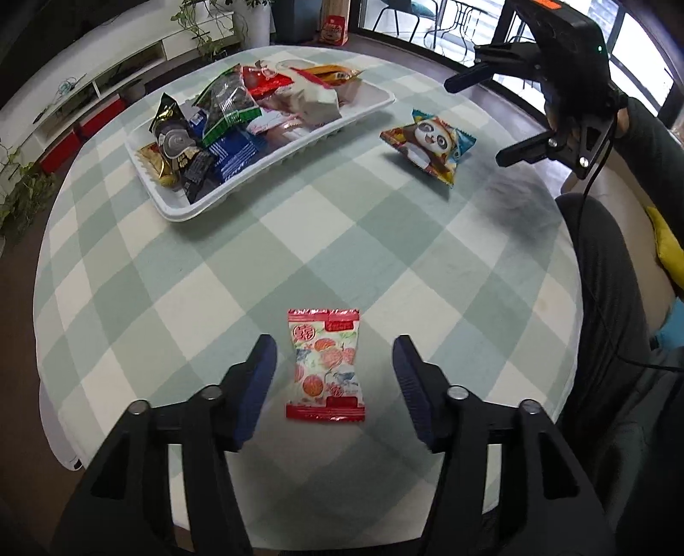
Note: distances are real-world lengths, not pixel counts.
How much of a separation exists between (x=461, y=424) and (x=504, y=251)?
7.94 inches

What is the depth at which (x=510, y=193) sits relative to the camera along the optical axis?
243 millimetres

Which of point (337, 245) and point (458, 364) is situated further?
point (337, 245)

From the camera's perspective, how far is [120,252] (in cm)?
18.5

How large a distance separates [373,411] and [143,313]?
0.18 metres

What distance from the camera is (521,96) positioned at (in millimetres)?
1403

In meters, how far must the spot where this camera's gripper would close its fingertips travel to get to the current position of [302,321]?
0.04

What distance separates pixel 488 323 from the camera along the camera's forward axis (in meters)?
0.18

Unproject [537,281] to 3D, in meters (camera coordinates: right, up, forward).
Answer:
(0.194, -0.007, 0.197)

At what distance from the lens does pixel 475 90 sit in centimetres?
147.7

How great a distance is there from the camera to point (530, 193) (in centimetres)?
24.8

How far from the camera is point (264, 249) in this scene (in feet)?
0.64

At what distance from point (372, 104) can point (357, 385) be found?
305 mm

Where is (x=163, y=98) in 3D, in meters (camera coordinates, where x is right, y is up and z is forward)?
(-0.188, 0.194, 0.197)

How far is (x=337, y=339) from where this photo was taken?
165 mm

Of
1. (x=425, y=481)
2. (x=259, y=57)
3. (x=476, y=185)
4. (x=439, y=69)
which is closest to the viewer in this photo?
(x=425, y=481)

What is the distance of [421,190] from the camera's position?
229mm

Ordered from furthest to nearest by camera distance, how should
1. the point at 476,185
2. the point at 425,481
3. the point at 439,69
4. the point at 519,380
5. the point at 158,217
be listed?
the point at 439,69 > the point at 476,185 > the point at 158,217 > the point at 519,380 > the point at 425,481

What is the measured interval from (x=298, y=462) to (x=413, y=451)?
0.243 feet

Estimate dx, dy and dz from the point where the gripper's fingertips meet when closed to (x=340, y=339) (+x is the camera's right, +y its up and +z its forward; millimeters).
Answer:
(5, -7, 35)

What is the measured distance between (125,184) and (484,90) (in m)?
2.42

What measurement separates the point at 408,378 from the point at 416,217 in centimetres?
15.4

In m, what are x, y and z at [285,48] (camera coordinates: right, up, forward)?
(-0.096, 0.456, 0.383)

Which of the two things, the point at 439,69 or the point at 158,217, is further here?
the point at 439,69

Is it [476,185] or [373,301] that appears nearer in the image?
[373,301]

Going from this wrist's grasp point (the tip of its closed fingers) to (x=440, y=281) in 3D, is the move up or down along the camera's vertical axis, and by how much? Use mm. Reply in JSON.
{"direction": "up", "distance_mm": 29}

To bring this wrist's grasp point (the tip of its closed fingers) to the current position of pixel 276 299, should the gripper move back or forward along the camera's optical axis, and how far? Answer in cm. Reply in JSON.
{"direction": "forward", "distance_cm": 4.8}
